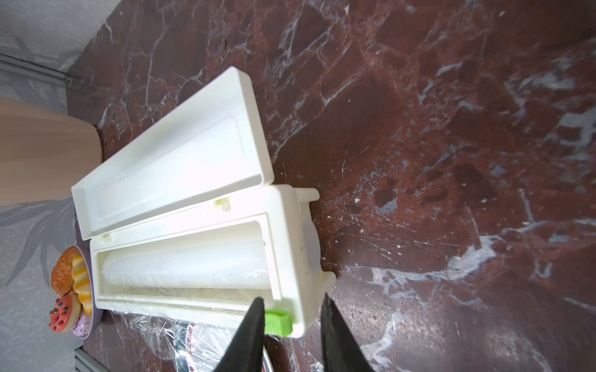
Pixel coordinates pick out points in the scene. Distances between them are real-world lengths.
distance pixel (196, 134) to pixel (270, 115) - 8.4 cm
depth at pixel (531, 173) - 13.1 cm
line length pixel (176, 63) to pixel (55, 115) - 31.4 cm
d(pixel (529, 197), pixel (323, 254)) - 14.9 cm
